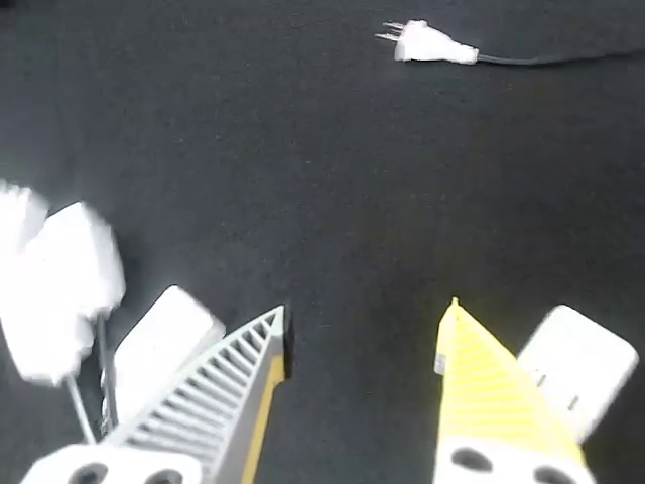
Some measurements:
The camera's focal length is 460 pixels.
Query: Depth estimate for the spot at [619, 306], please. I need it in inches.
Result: 7.5
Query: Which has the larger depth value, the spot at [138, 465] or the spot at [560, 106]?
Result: spot at [560, 106]
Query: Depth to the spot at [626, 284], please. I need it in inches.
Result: 7.6
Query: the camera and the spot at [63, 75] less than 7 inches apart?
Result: No
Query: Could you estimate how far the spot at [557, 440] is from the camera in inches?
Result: 3.1
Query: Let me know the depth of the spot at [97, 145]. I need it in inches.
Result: 11.0
